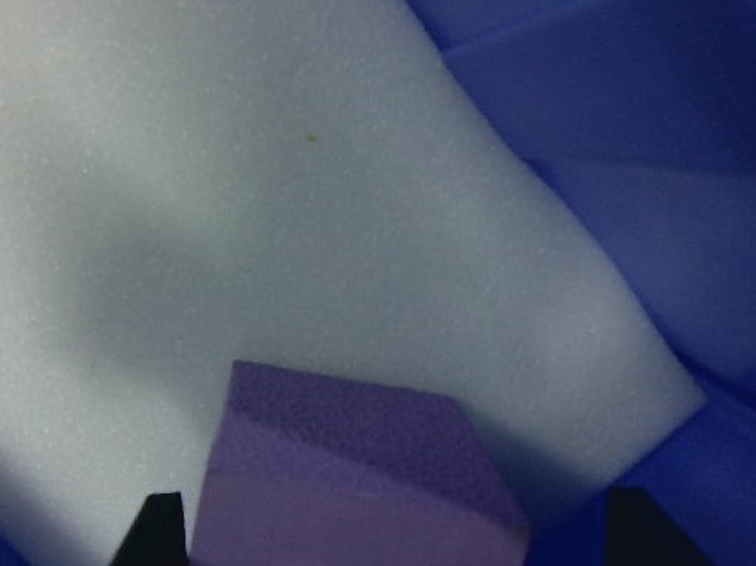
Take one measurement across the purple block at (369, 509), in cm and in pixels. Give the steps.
True span ≈ 5.9 cm
Edges: (203, 486), (527, 532)
Apparent span = √((527 − 203)² + (532 − 486)²) = 327 px
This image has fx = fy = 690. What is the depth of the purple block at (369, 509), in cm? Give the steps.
Distance from the camera = focal length × true span / apparent span = 690 × 5.9 / 327 = 12.4 cm
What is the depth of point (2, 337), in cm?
17.2
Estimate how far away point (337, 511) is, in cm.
12.2
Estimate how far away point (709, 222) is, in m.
0.111
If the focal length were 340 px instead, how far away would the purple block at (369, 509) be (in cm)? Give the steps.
Distance from the camera = focal length × true span / apparent span = 340 × 5.9 / 327 = 6.1 cm
